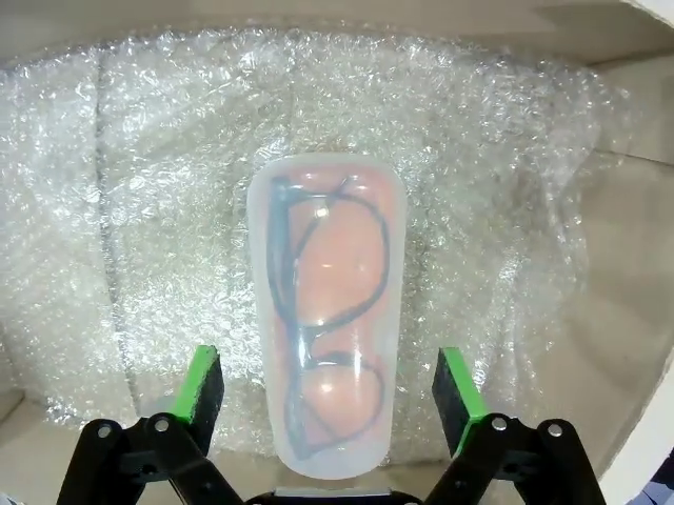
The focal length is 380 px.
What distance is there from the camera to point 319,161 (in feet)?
0.482

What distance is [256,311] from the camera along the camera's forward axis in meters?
0.184

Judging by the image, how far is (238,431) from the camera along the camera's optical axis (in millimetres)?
212

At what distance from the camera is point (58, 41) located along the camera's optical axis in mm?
120

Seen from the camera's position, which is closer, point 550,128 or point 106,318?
point 550,128

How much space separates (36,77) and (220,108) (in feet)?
0.366

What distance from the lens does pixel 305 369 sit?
0.170m

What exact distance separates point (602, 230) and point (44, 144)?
0.262 m

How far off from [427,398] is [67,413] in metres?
0.249

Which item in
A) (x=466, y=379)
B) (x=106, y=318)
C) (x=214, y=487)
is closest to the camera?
(x=214, y=487)

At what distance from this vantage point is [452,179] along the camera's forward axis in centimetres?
16.1

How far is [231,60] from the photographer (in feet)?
0.469

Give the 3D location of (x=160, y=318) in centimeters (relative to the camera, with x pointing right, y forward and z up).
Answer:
(-9.5, 18.7, -3.1)

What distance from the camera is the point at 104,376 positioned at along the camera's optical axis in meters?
0.201

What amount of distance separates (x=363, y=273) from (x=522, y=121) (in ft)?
0.319

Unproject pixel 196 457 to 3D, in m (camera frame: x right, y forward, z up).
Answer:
(-0.034, 0.077, -0.047)

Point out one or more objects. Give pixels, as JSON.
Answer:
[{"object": "pink glasses case", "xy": [328, 304]}]

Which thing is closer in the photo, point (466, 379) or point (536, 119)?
point (466, 379)
